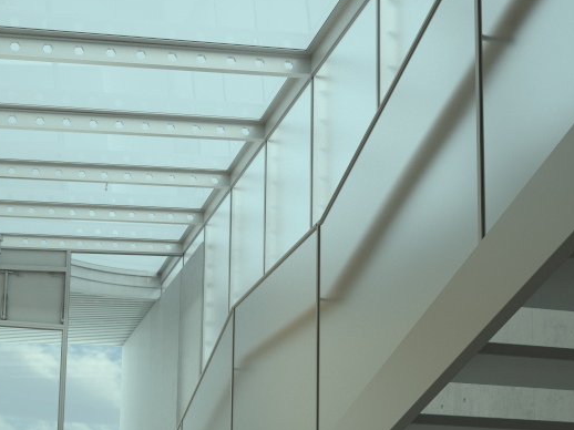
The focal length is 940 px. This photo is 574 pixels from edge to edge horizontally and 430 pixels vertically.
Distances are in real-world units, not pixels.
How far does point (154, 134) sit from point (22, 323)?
5.37 metres

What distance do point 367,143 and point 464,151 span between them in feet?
2.77

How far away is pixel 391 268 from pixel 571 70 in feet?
3.59

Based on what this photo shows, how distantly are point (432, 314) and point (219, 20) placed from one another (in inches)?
268

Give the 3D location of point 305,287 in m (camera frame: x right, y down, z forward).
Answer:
(0.08, 0.33, 4.31)

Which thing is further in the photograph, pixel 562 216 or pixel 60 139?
pixel 60 139

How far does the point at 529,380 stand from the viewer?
10.9 ft

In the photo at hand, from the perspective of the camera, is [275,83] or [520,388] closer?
[520,388]

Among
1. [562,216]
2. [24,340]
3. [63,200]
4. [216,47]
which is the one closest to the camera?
[562,216]

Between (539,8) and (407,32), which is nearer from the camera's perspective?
(539,8)

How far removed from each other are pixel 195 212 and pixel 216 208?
859 millimetres

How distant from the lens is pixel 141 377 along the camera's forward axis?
15381 millimetres

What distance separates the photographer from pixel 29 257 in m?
15.5

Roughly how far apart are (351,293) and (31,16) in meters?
6.24

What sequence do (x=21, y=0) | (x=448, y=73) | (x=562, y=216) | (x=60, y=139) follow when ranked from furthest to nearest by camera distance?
(x=60, y=139) → (x=21, y=0) → (x=448, y=73) → (x=562, y=216)

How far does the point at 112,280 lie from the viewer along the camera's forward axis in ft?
51.8

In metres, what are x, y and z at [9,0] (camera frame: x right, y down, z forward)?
(-2.47, -1.85, 8.74)

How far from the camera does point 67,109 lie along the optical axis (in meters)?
11.0

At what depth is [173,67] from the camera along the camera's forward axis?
31.8 feet

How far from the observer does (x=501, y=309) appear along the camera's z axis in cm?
258

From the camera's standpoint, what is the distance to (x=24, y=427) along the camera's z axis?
14540mm

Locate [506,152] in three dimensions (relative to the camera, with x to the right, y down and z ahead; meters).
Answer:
(0.60, -0.16, 2.73)

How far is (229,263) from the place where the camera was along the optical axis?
42.1 feet
